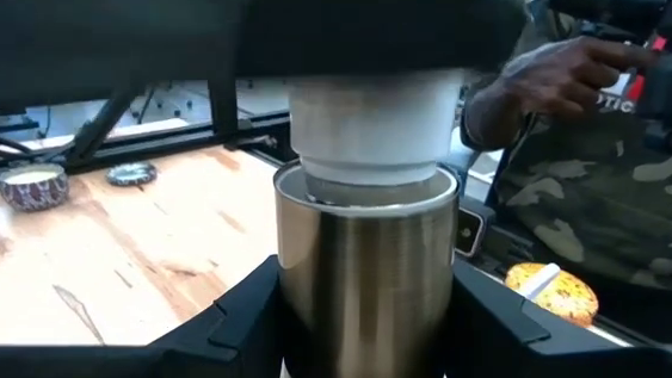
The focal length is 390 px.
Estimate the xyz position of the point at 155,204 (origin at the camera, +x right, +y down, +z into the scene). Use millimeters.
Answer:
(-213, 18, 448)

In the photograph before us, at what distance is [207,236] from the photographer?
39.7 centimetres

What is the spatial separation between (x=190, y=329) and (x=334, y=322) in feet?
0.084

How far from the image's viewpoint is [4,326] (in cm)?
26.8

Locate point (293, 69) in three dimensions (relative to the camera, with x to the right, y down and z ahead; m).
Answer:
(-0.006, -0.017, 0.054)

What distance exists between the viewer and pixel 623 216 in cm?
47.3

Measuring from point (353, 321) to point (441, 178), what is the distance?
0.102 feet

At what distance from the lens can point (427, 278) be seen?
71 millimetres

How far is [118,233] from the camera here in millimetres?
390

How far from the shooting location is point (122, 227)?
40.0cm

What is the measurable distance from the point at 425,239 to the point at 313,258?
0.020m

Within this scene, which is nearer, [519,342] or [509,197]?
[519,342]

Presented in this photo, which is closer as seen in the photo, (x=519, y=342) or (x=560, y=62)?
(x=519, y=342)

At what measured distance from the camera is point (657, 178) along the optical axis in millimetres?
449

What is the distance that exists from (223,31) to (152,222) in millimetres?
410

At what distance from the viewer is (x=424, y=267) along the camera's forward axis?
0.070 metres

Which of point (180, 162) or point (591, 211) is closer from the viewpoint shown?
point (591, 211)

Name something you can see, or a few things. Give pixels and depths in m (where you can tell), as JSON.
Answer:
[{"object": "person", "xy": [585, 163]}, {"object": "metal lamp socket", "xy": [365, 282], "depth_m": 0.068}]
